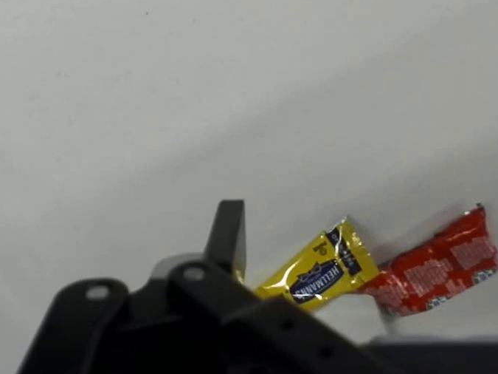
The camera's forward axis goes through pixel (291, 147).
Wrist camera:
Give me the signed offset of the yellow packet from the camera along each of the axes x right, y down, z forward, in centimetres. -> (1.6, 5.4, 24.1)
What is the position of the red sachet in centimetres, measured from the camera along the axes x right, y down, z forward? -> (6.4, 5.4, 23.9)
